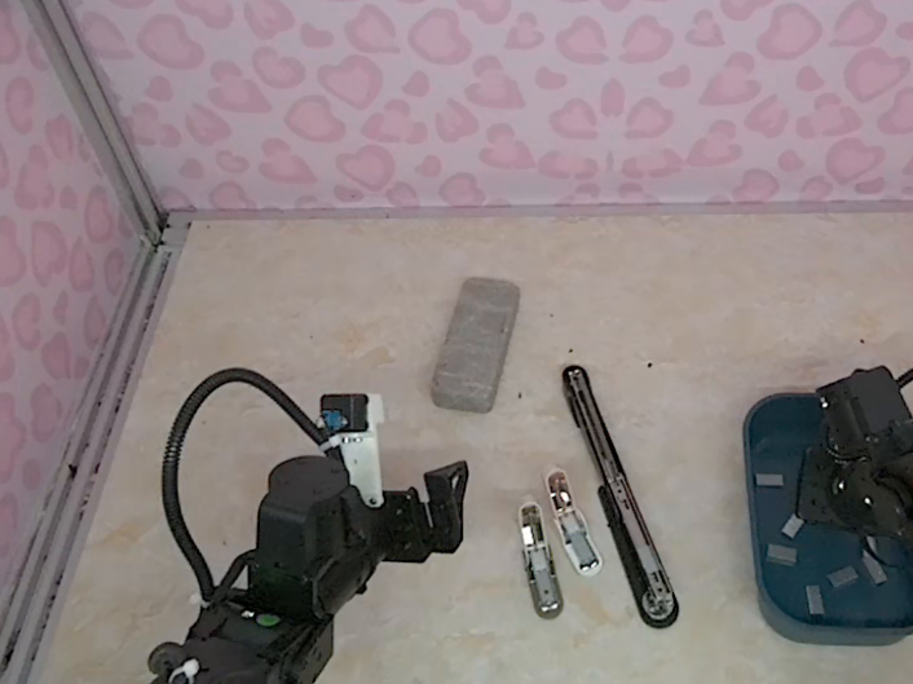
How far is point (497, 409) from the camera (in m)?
1.051
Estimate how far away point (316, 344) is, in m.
1.108
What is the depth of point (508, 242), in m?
1.208
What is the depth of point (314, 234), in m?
1.228
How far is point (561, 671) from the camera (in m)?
0.870
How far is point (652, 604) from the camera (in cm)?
89.6
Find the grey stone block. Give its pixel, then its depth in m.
(470, 363), 1.050 m
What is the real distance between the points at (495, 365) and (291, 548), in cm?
42.2
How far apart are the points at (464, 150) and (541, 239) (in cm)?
14.5
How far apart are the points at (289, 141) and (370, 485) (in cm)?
56.7
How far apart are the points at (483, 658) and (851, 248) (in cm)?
66.8
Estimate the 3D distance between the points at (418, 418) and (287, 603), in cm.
37.9
